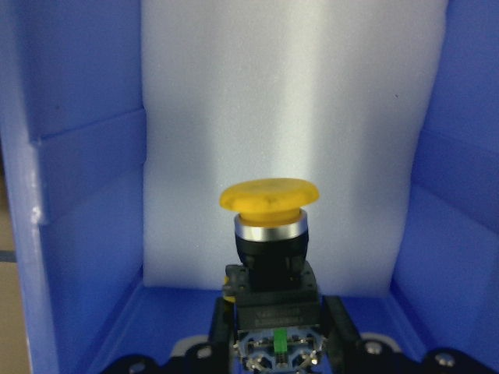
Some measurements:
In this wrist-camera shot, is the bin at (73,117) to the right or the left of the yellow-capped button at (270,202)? Left.
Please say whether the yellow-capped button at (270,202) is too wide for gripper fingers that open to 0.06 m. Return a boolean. False
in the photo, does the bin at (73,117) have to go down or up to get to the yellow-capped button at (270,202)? Down.
